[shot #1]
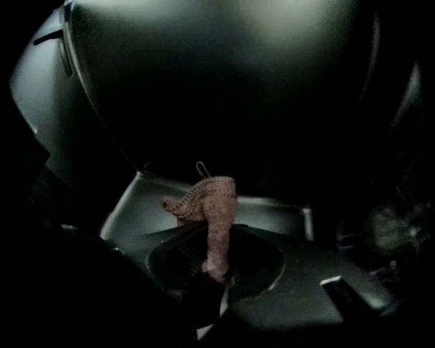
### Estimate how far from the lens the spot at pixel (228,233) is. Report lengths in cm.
roughly 9 cm

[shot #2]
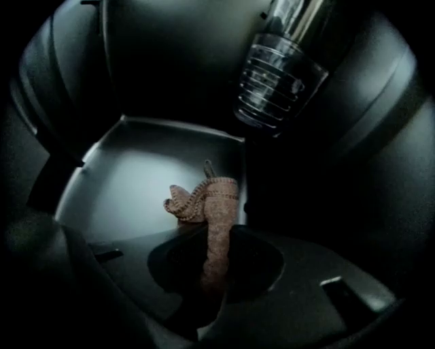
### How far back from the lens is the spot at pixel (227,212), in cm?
roughly 9 cm

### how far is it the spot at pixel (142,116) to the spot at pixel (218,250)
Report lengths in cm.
roughly 26 cm

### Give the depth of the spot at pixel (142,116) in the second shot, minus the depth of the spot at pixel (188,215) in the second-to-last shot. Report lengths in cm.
7 cm

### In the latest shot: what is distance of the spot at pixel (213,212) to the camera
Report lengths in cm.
roughly 9 cm

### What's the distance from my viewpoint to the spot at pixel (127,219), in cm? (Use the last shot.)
roughly 10 cm

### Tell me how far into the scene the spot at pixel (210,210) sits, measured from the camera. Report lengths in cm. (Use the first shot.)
roughly 10 cm

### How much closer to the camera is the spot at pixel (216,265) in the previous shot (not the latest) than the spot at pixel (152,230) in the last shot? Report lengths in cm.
3 cm

